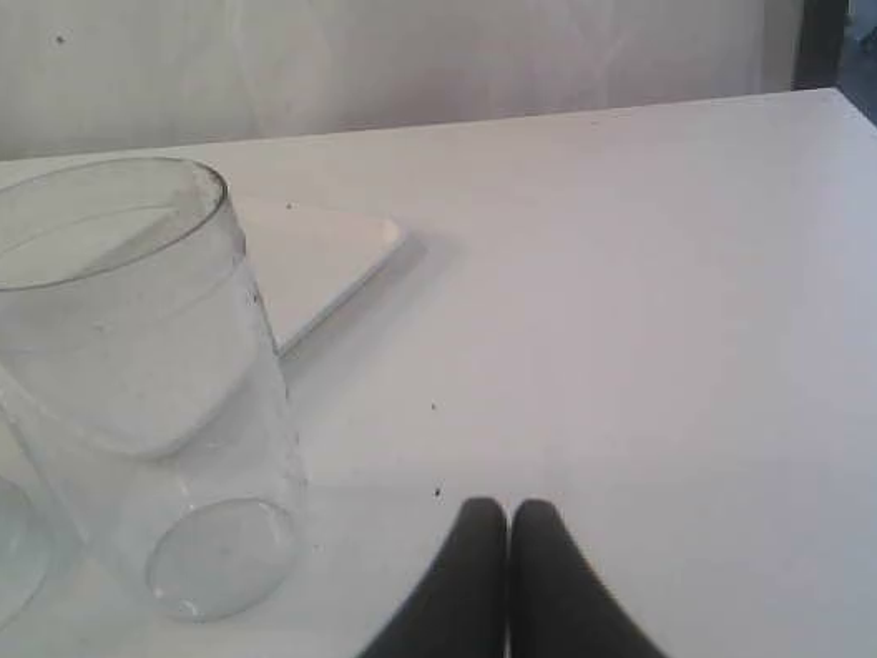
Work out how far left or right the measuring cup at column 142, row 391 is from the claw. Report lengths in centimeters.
left: 10.1 centimeters
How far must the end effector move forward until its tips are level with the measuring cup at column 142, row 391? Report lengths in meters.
~0.118 meters
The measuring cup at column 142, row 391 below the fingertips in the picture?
no
